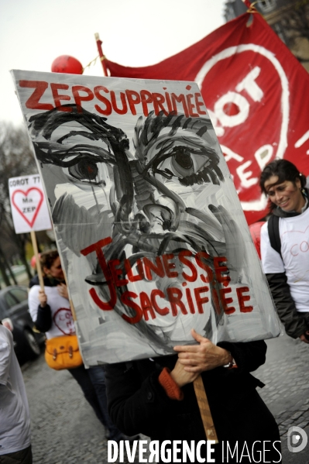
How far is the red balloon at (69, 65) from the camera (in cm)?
393.5
